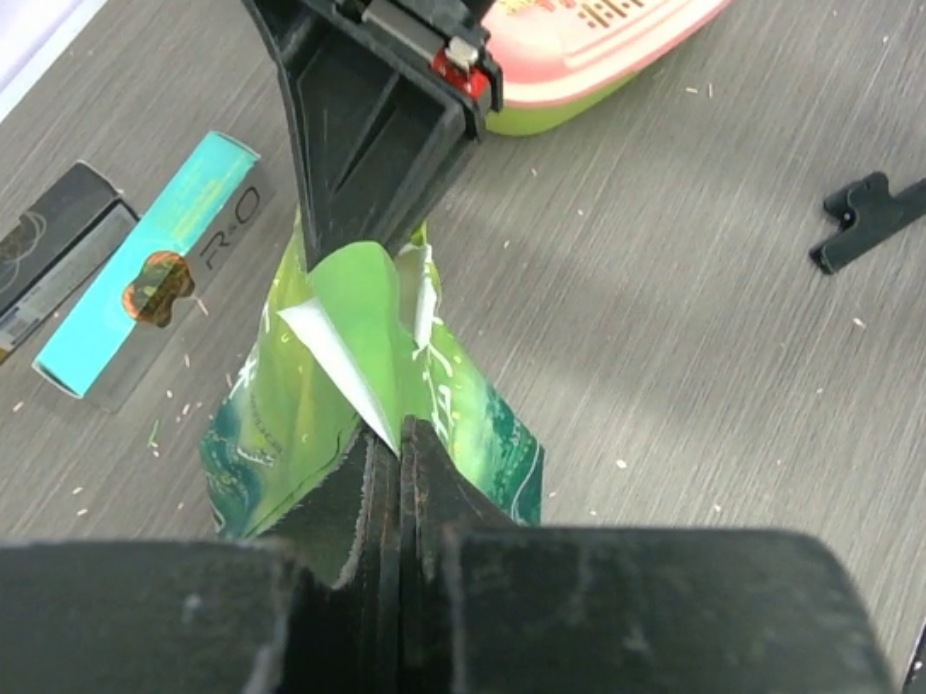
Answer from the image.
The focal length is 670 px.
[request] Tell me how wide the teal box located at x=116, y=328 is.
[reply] 53 mm
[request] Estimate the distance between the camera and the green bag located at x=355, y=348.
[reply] 142 mm
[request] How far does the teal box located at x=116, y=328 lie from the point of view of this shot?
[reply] 401 mm
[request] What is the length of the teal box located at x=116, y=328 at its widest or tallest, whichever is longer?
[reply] 188 mm
